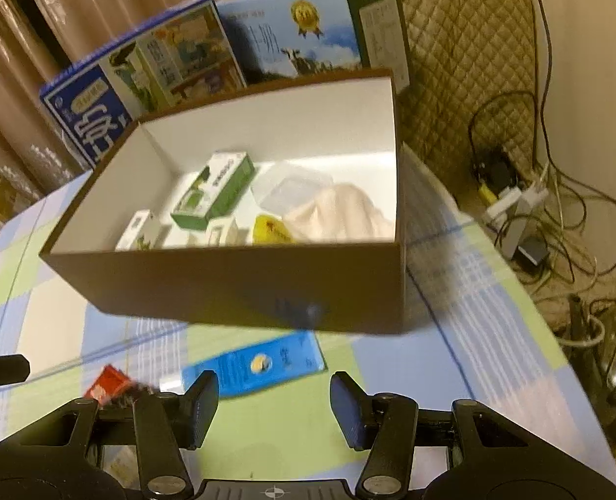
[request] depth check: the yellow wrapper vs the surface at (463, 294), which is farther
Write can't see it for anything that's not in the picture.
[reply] The yellow wrapper.
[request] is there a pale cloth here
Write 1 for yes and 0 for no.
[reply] 1
